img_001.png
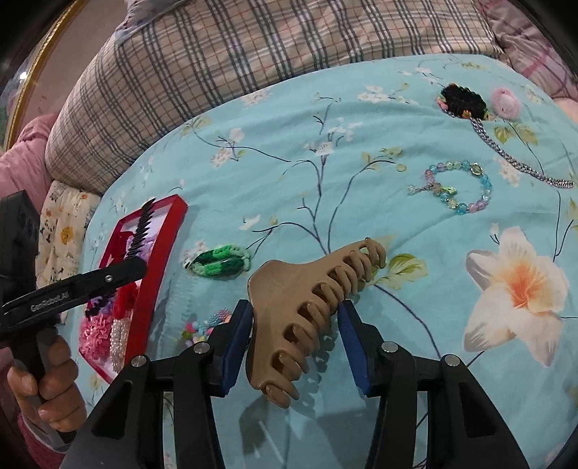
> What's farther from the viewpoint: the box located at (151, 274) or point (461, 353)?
the box located at (151, 274)
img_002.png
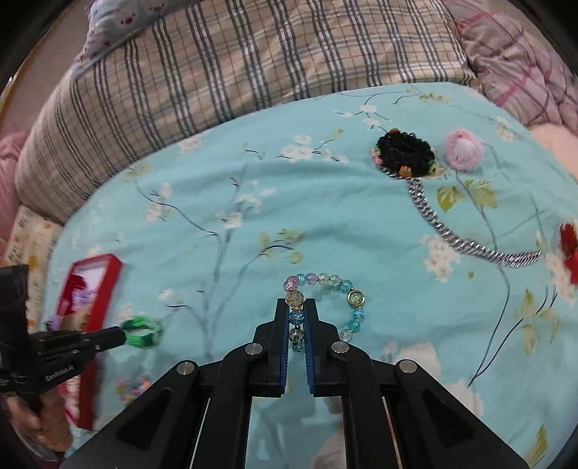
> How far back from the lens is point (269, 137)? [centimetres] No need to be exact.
29 cm
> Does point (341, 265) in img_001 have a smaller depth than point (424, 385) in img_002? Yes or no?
no
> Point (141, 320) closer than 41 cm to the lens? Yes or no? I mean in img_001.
yes
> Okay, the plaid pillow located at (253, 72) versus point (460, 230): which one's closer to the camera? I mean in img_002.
point (460, 230)
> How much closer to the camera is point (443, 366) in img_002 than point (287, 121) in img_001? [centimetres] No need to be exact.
19 cm
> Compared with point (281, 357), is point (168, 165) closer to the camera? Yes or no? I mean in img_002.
no
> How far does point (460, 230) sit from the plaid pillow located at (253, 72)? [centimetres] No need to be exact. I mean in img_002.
41 cm
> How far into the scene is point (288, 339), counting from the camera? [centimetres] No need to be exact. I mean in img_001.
10 cm
